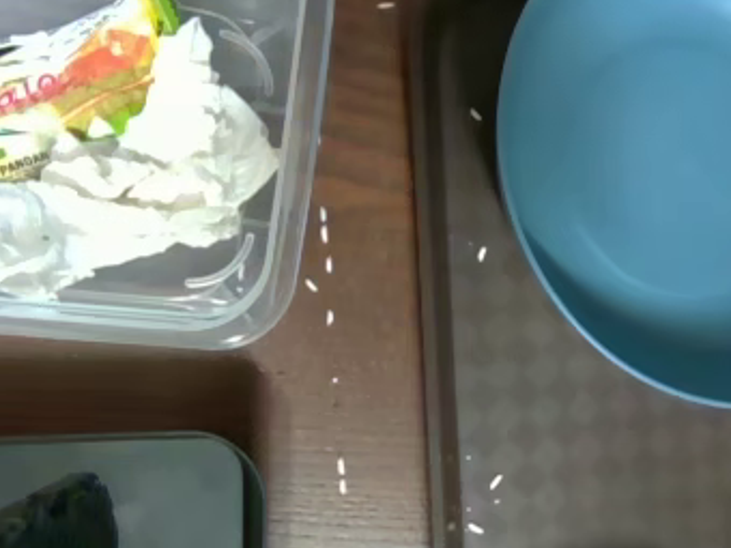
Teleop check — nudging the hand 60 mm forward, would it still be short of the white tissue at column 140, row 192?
yep

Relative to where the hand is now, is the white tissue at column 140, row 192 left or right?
left

